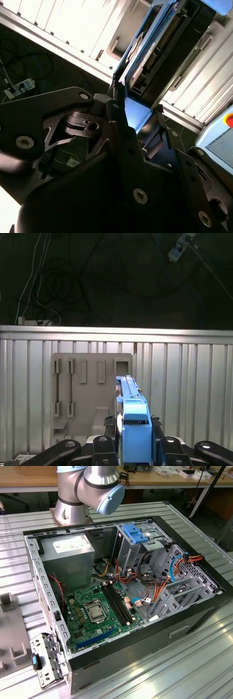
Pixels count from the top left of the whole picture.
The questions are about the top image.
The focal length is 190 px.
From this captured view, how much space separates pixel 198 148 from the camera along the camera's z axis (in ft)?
0.40

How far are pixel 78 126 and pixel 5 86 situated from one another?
4.986 feet

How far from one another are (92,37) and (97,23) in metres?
0.03

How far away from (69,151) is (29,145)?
1.61 meters

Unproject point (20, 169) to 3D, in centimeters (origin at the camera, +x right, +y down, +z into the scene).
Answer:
(-3.2, 1.8, 6.5)

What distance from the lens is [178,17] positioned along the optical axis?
120 mm

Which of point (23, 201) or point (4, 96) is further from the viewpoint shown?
point (4, 96)

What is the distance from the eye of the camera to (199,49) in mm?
437

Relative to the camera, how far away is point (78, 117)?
0.10m

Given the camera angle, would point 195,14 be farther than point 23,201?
Yes

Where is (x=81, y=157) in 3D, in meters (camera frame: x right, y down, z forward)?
(-0.299, 0.355, 1.655)

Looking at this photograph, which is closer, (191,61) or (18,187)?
(18,187)

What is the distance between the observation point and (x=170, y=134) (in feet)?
0.39

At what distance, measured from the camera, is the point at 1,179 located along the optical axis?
63 mm

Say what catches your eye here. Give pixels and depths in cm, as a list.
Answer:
- disk (162, 46): 12.5 cm

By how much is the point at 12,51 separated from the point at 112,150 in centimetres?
144.8

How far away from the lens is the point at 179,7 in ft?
0.39

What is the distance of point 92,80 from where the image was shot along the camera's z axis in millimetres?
1363
